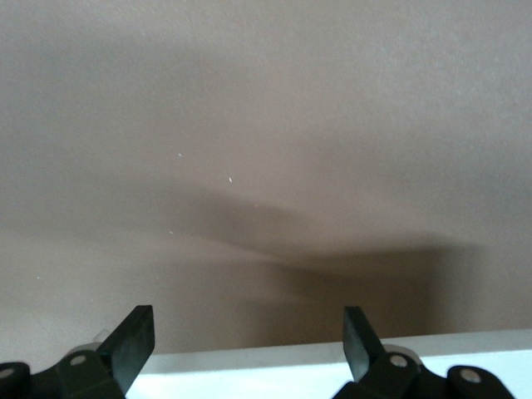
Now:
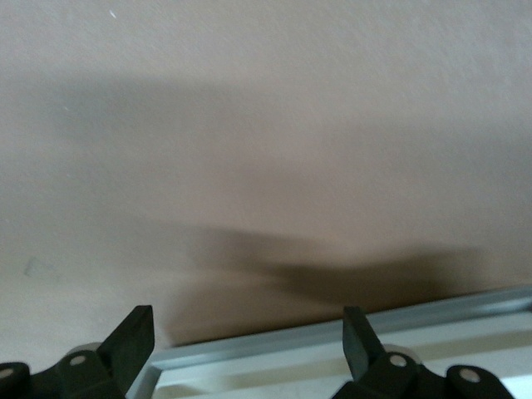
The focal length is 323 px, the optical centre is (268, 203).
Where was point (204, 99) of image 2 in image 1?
[286, 245]
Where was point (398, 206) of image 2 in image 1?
[414, 335]
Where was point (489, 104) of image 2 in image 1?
[492, 282]
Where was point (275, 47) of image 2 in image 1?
[349, 223]
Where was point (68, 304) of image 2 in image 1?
hidden
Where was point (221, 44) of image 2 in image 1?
[309, 213]
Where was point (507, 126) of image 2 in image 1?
[502, 297]
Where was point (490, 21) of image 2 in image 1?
[502, 233]
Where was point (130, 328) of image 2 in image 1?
on the gripper
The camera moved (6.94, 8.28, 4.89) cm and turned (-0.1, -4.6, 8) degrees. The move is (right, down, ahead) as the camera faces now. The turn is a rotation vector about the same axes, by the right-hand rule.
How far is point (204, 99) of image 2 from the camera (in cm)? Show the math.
In image 1: (286, 245)
Lens distortion: small
With the camera's turn undone = (286, 245) rotated by (0.1, 4.6, -8) degrees = (318, 240)
Parallax in y = 240 - 99 = 141 px
Pixels from centre = 240 - 203 = 37 px
Depth = (focal length * move down - pixels from centre * move ahead) / parallax = (323 * 8.28 - 37 * 4.89) / 141 = (2674.44 - 180.93) / 141 = 2493.51 / 141 = 17.7 cm
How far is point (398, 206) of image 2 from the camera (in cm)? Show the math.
In image 1: (414, 335)
Lens distortion: small
With the camera's turn undone = (414, 335) rotated by (0.1, 4.6, -8) degrees = (464, 316)
Parallax in y = 316 - 206 = 110 px
Pixels from centre = 316 - 203 = 113 px
Depth = (focal length * move down - pixels from centre * move ahead) / parallax = (323 * 8.28 - 113 * 4.89) / 110 = (2674.44 - 552.57) / 110 = 2121.87 / 110 = 19.3 cm
